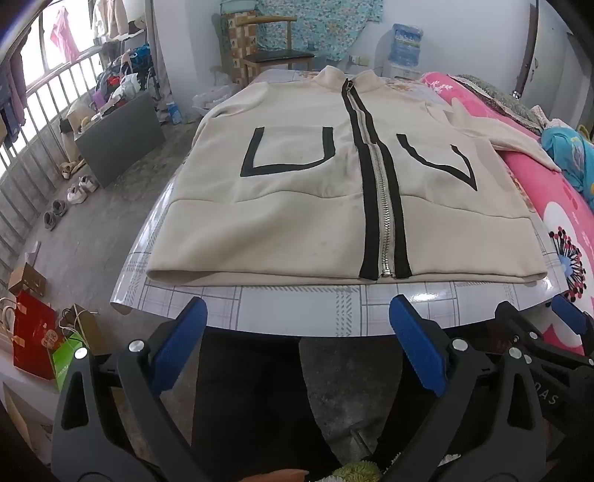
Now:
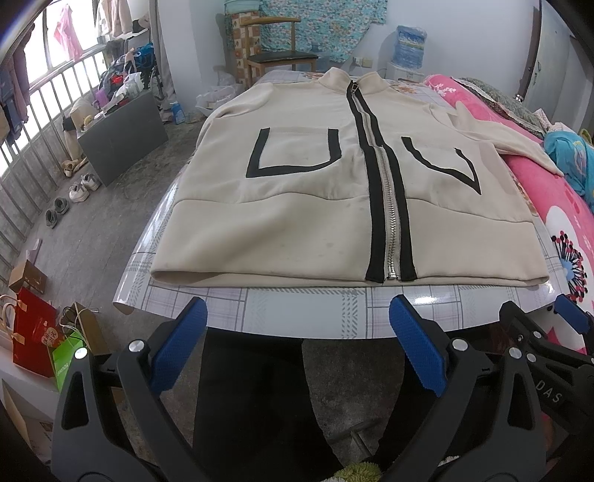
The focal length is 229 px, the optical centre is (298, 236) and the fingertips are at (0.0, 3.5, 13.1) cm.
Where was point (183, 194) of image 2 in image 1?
[178, 194]
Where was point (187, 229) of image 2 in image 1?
[182, 229]
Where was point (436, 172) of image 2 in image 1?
[431, 169]
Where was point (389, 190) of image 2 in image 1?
[383, 186]
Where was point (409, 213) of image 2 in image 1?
[403, 211]
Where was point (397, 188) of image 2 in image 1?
[391, 186]
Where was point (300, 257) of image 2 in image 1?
[294, 256]
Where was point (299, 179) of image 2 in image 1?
[293, 177]
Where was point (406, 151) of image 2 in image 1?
[401, 148]
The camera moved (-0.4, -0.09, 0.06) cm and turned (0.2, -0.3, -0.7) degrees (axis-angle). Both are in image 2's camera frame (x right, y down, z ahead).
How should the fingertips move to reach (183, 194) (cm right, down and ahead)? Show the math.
In image 1: (178, 194)
Lens distortion: too large to triangulate
Depth ≈ 21.6 cm
Right of the camera ≈ -12.0 cm
Down from the camera ≈ -4.5 cm
Offset = (right, down, depth) − fingertips = (-12.0, -4.5, 21.6) − (0.0, 3.5, 13.1) = (-12.0, -8.0, 8.5) cm
Would the fingertips close on that exact spot? no
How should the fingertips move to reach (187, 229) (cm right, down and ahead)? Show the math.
In image 1: (182, 229)
Lens distortion: small
With the camera's turn undone = (182, 229) rotated by (-0.2, 0.3, 0.7) degrees = (184, 228)
Disparity in x = 184 − 187 = -3 px, too small to triangulate
Depth ≈ 18.8 cm
Right of the camera ≈ -9.9 cm
Down from the camera ≈ -0.6 cm
Offset = (right, down, depth) − fingertips = (-9.9, -0.6, 18.8) − (0.0, 3.5, 13.1) = (-9.9, -4.1, 5.7) cm
Would the fingertips close on that exact spot? no
